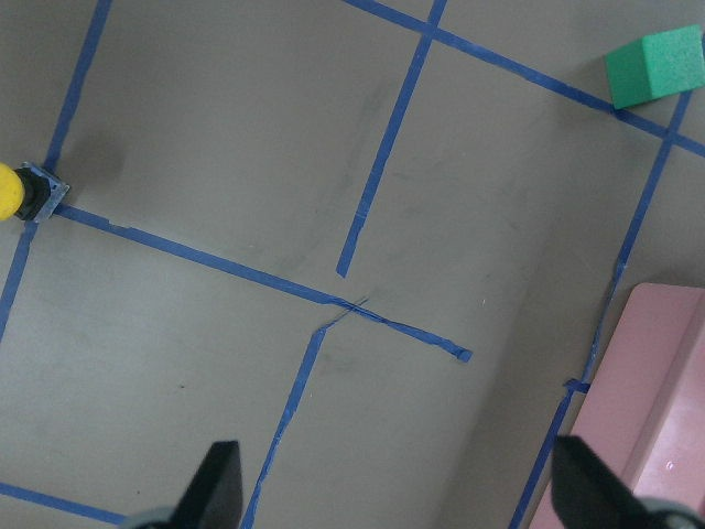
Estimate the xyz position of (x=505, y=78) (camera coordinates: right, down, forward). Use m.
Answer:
(0.127, -0.157, 0.428)

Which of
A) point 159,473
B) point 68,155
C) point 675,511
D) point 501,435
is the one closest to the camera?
point 675,511

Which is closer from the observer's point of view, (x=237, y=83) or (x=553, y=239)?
(x=237, y=83)

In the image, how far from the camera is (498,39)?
1.390ft

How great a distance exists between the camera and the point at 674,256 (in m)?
0.462

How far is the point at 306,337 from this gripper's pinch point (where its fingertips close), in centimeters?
27.7

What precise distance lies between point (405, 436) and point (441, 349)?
3.29 inches

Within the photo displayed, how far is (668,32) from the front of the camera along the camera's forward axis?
38.9 centimetres

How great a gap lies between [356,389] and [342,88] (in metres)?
0.252

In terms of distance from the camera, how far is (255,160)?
0.412 meters

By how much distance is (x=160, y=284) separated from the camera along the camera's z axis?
41.4 centimetres

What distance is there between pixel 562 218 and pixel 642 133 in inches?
4.05

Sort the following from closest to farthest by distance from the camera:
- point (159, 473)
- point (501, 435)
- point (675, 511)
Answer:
point (675, 511)
point (159, 473)
point (501, 435)

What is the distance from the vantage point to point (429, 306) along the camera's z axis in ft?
1.448

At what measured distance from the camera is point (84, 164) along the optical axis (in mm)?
398

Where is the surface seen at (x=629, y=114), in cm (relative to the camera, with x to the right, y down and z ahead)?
(24.0, -13.3, 44.3)

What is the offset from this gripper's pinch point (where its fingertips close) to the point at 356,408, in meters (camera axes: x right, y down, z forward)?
(-0.010, 0.065, 0.283)

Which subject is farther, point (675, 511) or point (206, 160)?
point (206, 160)

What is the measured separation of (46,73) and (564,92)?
41.6 centimetres

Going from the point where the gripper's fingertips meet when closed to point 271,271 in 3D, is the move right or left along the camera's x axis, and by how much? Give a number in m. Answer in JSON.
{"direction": "left", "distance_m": 0.080}

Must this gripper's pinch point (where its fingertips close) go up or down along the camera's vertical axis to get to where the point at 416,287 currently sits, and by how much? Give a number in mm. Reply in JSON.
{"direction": "up", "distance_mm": 40}

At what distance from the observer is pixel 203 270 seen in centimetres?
41.7

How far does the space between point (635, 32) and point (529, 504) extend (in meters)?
0.430

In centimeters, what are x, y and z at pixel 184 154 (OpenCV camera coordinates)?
(-13.4, -8.9, 40.6)

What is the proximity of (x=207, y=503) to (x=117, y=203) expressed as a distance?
0.345 m

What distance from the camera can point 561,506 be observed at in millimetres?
138
